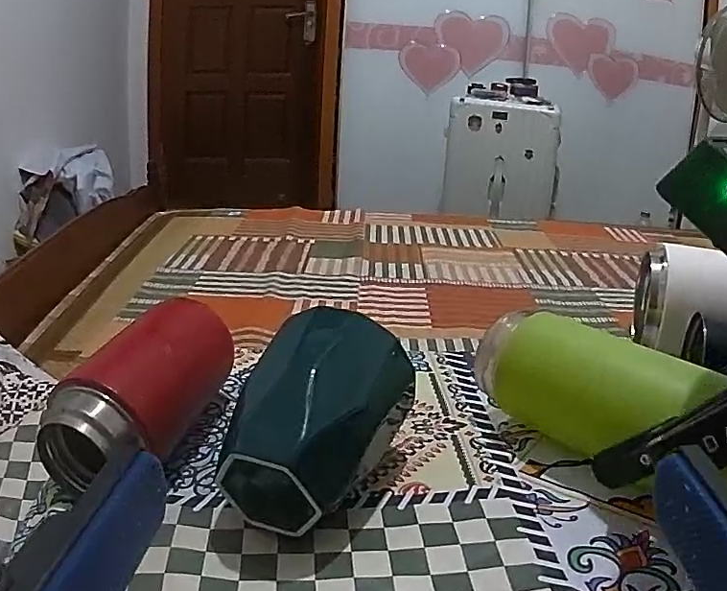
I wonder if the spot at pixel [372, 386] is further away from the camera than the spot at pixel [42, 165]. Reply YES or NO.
NO
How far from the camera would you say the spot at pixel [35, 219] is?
It's 1.66 m away.
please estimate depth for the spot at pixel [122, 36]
Its depth is about 2.43 m.
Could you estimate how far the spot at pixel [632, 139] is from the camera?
Depth: 2.13 m.
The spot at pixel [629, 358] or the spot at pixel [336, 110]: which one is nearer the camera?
I'd say the spot at pixel [629, 358].
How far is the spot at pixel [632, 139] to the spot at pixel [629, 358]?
I get 2.20 m.
